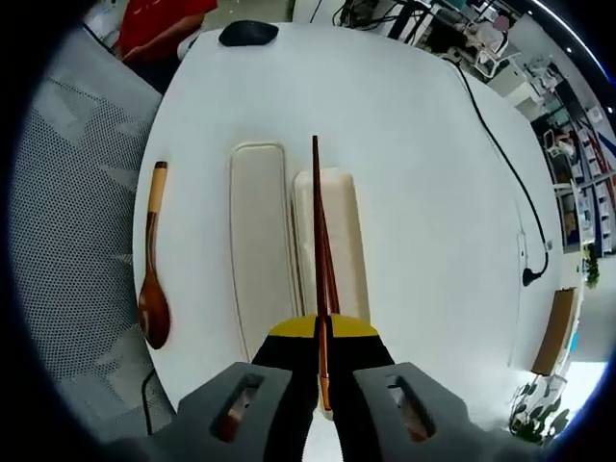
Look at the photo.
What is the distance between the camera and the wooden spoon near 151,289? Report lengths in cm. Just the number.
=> 13.5
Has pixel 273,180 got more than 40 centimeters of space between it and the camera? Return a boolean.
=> False
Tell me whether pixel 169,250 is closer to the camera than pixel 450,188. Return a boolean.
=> True
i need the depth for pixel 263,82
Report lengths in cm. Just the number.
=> 20.4
